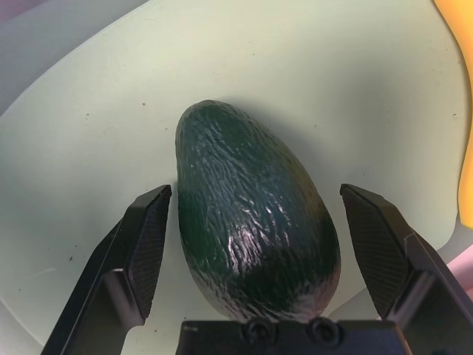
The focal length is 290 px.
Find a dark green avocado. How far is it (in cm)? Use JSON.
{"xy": [259, 234], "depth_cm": 9.0}
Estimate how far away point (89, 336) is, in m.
0.067
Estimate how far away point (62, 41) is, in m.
0.121
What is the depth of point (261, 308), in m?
0.091
